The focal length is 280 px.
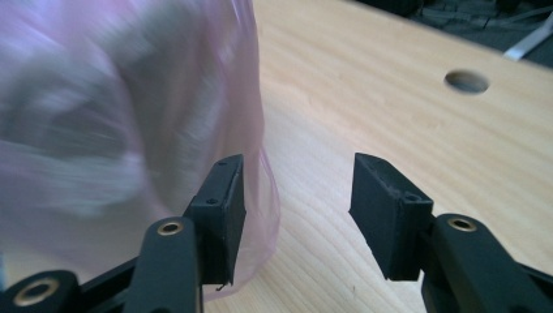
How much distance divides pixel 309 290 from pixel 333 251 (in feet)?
0.121

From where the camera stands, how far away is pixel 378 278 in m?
0.219

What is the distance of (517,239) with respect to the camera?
22.8 centimetres

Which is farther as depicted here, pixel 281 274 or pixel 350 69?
pixel 350 69

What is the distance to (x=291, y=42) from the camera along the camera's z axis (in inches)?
17.76

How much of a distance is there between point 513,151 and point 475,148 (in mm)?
34

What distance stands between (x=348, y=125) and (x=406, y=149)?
66 mm

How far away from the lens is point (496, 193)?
25.4 cm

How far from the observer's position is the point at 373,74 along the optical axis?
1.249 ft

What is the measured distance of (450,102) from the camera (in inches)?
13.16

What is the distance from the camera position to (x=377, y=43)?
42.6 centimetres

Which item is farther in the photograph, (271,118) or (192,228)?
(271,118)

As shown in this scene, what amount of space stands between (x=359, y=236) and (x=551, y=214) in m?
0.162

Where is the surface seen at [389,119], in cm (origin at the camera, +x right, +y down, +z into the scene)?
(13.0, -4.3, 32.6)

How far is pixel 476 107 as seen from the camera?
0.326 m

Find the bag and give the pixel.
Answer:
(98, 131)

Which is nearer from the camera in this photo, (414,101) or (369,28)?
(414,101)

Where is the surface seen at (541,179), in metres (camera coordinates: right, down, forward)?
(0.245, 0.021, 0.259)
